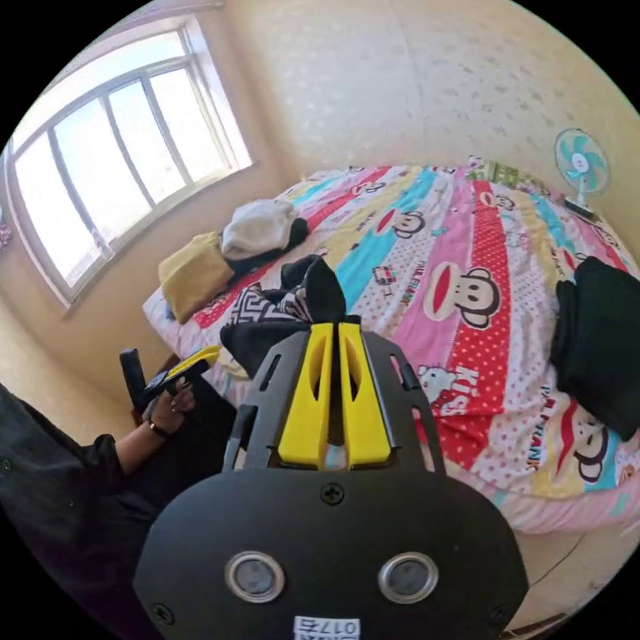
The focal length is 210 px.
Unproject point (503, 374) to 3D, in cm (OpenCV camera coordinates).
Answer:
(36.9, 10.5, 31.6)

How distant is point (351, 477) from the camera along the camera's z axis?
0.151 feet

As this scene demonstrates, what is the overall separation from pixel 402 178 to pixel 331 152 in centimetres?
95.9

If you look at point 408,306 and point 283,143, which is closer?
point 408,306

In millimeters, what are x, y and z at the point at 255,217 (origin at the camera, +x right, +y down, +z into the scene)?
(-275, -431, 812)

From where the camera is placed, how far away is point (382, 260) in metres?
0.679

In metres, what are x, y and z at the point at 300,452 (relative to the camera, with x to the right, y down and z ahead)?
(-0.006, 0.041, 0.058)

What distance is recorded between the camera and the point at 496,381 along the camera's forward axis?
313 mm

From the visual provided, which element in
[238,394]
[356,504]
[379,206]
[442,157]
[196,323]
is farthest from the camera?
[442,157]

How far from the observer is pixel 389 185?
3.829ft

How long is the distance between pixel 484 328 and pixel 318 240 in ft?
2.338

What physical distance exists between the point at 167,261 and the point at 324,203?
0.931 meters

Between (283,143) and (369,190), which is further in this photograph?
(283,143)

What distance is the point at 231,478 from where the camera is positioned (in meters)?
0.045

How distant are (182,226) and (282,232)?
1.398 meters

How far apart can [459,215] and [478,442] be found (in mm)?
916

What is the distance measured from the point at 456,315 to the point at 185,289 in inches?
36.56

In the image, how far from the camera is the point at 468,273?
0.535m

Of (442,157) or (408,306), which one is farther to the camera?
(442,157)

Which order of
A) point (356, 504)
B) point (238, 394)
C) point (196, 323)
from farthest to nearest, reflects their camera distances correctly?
point (196, 323)
point (238, 394)
point (356, 504)

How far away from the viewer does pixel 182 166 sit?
147.1 cm

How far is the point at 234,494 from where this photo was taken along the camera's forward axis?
41mm

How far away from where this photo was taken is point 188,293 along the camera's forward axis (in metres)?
0.750
